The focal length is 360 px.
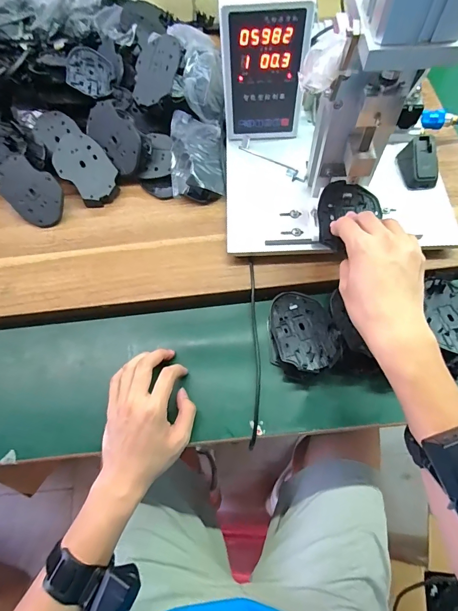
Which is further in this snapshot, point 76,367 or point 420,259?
point 76,367

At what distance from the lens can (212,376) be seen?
0.461 m

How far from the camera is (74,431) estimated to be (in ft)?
1.428

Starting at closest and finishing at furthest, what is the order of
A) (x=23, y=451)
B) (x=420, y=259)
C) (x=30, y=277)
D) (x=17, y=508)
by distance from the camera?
(x=420, y=259) < (x=23, y=451) < (x=30, y=277) < (x=17, y=508)

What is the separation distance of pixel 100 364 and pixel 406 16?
1.485ft

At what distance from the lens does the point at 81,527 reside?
1.213ft

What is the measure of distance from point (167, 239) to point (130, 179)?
0.124 metres

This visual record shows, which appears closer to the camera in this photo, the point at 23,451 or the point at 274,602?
the point at 23,451

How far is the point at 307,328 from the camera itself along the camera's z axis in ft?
1.486

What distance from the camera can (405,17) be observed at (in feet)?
0.802

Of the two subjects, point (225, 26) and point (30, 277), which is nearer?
point (225, 26)

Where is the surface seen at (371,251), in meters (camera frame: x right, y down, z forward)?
(0.135, -0.050, 0.335)

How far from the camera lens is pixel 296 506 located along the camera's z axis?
57.1 cm

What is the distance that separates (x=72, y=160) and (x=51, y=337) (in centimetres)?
26.8

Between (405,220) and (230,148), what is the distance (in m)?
0.277

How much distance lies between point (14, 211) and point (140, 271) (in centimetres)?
22.4

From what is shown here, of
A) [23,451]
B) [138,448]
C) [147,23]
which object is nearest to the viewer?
[138,448]

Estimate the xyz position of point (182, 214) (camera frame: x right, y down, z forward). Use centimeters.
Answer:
(-7.0, -13.6, 53.0)

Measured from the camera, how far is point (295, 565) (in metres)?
0.514

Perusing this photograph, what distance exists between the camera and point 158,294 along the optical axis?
479 millimetres

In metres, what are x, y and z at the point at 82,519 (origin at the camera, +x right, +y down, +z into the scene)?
(-0.155, 0.226, 0.375)

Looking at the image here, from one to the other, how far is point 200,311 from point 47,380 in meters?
0.216

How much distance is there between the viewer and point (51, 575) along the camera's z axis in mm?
346
